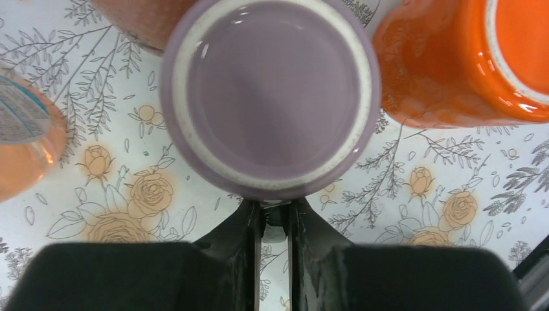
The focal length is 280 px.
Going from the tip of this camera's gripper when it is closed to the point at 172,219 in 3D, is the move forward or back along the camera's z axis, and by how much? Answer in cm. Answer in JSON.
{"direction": "forward", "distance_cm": 3.8}

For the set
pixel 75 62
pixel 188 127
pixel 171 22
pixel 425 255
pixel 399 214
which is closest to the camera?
pixel 425 255

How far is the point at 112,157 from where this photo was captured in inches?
7.06

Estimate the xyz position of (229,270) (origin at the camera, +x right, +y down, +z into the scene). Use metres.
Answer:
(-0.008, 0.019, 0.047)

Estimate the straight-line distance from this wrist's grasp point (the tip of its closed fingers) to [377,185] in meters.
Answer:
0.087

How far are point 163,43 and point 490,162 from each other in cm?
23.3

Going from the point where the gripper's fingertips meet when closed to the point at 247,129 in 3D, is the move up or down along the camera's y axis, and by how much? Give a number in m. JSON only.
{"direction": "up", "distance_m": 0.029}

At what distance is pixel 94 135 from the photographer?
17.7cm

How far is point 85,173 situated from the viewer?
17.9 cm

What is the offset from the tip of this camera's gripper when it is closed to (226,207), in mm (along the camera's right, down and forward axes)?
(-34, 15, 41)

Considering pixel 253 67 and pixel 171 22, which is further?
pixel 171 22

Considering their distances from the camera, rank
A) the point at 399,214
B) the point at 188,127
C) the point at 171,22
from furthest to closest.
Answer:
the point at 399,214
the point at 171,22
the point at 188,127

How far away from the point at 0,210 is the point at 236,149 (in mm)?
181

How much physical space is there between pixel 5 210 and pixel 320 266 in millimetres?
223

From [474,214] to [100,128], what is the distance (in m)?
0.270

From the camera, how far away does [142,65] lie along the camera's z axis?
175 mm

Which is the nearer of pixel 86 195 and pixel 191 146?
pixel 191 146

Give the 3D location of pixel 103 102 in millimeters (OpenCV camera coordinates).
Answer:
(-110, -36, 175)

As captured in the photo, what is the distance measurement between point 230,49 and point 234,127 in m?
0.027

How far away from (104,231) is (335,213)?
156 millimetres

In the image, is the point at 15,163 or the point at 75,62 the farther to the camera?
the point at 75,62

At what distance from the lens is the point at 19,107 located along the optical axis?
142mm

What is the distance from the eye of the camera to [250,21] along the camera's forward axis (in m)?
0.098

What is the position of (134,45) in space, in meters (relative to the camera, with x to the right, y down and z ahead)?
(-0.089, -0.070, 0.173)

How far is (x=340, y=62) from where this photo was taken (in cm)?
10.3

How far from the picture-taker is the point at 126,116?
0.177 metres

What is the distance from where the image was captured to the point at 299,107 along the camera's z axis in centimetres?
10.3
